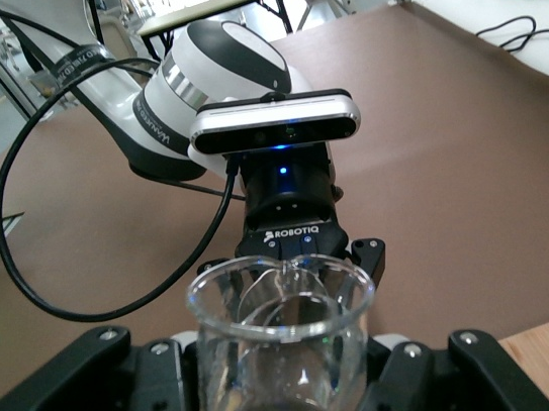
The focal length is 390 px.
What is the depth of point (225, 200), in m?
0.27
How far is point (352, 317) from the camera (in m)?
0.12
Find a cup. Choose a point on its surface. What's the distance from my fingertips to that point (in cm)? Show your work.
Where the fingertips would meet: pixel (299, 312), depth ≈ 16.4 cm
Cup: pixel (283, 337), depth ≈ 10.6 cm
Ahead = object depth - fingertip depth = 10.6 - 16.4 = -5.8 cm
Right of the fingertips ≈ 0.0 cm
Down from the fingertips ≈ -1.4 cm
Total distance = sqrt(ahead^2 + right^2 + down^2) = sqrt((-5.8)^2 + 0.0^2 + (-1.4)^2) = 6.0 cm
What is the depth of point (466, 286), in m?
0.35
